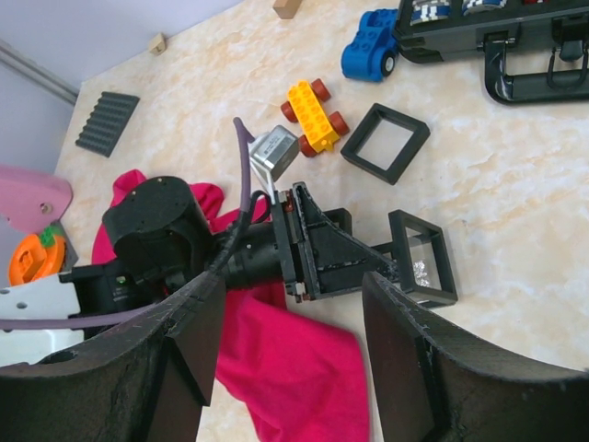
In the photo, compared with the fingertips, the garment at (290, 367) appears lower.
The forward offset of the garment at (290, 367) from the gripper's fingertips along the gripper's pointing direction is 6.3 cm.
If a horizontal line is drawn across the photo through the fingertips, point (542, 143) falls above it.
